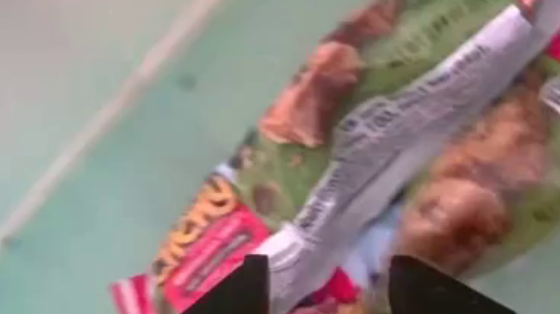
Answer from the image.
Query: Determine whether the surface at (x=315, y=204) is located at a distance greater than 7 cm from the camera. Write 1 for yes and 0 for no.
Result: 1
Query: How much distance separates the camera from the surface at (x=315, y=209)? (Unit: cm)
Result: about 11.2 cm
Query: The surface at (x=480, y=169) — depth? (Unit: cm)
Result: about 10.4 cm
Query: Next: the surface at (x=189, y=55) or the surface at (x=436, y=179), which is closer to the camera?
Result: the surface at (x=436, y=179)
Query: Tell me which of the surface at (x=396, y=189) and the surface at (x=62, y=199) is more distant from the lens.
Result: the surface at (x=62, y=199)
